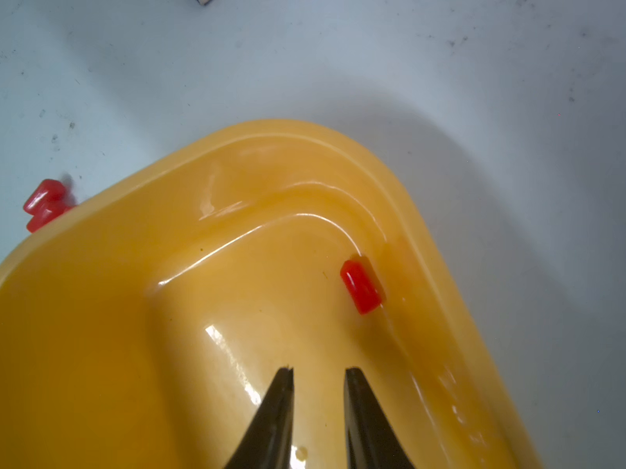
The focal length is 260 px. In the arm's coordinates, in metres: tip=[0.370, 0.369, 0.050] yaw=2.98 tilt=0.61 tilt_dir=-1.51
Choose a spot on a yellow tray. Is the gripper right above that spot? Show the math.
Yellow tray: at (143, 315)
Spot straight below the gripper: (325, 352)
Gap right in the picture ≈ -0.099 m
Gap up in the picture ≈ 0.014 m
Picture right, in the arm's axes = (cos(yaw), sin(yaw)) = (cos(2.98), sin(2.98)) = (-0.987, 0.161)
Picture up, in the arm's axes = (-sin(yaw), cos(yaw)) = (-0.161, -0.987)
Move = gap right × picture right + gap up × picture up = -0.099 × (-0.987, 0.161) + 0.014 × (-0.161, -0.987) = (0.095, -0.030) m
Goal = tip + move = (0.370, 0.369) + (0.095, -0.030) = (0.465, 0.339) m
Length of the move = √(0.095² + (-0.030)²) = 0.100 m
Lined up (within 0.02 m)? 0.100 ≥ 0.02, so no
